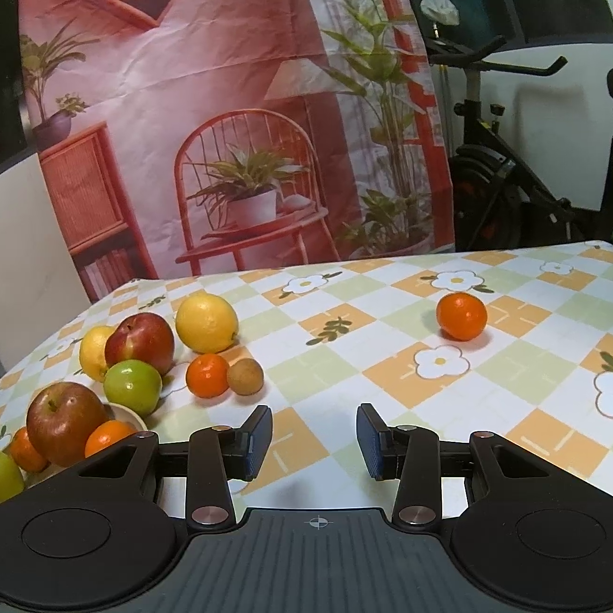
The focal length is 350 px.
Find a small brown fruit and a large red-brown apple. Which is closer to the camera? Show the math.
Small brown fruit: pixel (246, 376), depth: about 24.6 cm
Large red-brown apple: pixel (67, 422), depth: about 18.5 cm
Depths: 18.5 < 24.6
Closer: large red-brown apple
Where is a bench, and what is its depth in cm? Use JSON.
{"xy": [543, 377], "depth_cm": 19.3}
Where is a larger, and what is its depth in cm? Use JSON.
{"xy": [207, 322], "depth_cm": 30.1}
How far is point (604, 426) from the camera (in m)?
0.144
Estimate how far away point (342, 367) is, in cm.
26.2
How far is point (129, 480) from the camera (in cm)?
6.2
